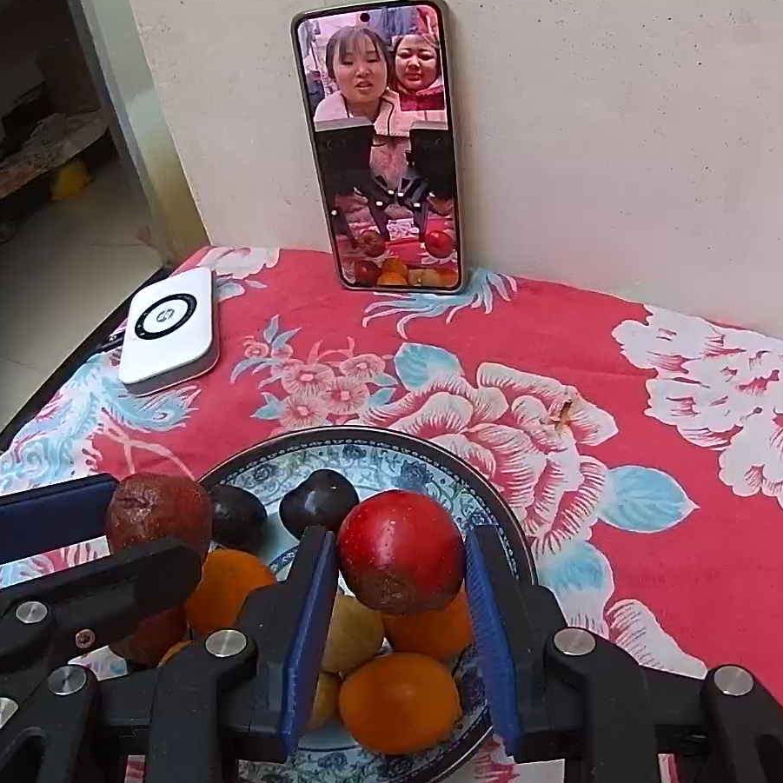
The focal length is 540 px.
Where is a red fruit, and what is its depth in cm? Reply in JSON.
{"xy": [400, 547], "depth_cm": 11.3}
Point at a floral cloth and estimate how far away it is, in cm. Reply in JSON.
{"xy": [713, 493], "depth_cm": 19.0}
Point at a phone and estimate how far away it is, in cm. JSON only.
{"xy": [375, 76], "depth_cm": 21.9}
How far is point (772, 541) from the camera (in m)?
0.170
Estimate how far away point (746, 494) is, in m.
0.186
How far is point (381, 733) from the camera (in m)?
0.129
